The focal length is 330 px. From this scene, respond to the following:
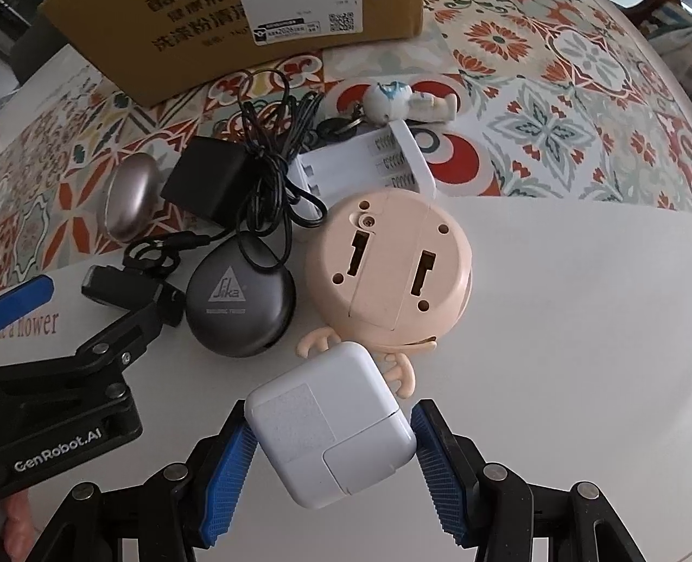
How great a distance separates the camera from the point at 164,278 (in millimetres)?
177

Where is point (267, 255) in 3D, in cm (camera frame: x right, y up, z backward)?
(-3.5, 1.2, -14.7)

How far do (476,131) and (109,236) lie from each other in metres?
0.232

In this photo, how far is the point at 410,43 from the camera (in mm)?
197

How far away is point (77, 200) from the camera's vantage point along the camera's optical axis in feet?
0.711

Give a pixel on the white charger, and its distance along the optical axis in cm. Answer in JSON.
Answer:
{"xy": [329, 430], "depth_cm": 8.7}

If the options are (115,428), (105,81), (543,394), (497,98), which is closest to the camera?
(115,428)

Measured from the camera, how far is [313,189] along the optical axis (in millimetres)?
170

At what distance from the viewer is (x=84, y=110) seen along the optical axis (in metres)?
0.257

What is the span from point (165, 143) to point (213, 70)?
0.065 metres

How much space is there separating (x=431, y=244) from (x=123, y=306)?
0.158 meters

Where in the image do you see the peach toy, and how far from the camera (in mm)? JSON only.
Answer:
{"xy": [387, 266], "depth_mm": 124}

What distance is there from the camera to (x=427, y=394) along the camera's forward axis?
0.144 meters

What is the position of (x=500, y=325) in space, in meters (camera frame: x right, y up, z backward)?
(0.073, -0.020, -0.146)

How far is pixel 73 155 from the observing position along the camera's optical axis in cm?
23.7

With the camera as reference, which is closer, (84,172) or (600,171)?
(600,171)

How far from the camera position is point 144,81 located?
18.4 cm

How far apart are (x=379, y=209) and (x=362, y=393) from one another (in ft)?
0.240
